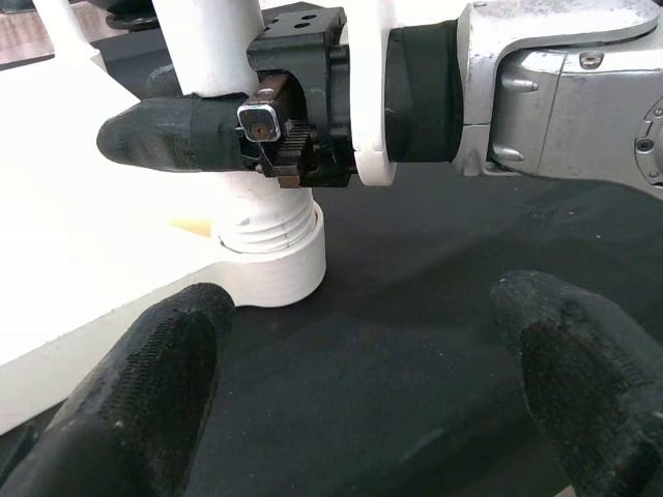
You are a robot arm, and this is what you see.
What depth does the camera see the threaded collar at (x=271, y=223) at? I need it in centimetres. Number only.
22.0

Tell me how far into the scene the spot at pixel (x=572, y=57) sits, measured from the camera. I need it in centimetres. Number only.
11.8

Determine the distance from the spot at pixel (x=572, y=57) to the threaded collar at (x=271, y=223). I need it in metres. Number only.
0.148

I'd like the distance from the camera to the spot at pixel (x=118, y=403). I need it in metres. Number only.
0.061

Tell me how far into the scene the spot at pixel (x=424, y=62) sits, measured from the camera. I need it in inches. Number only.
5.3

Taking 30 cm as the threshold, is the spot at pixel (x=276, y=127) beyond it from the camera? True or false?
False.

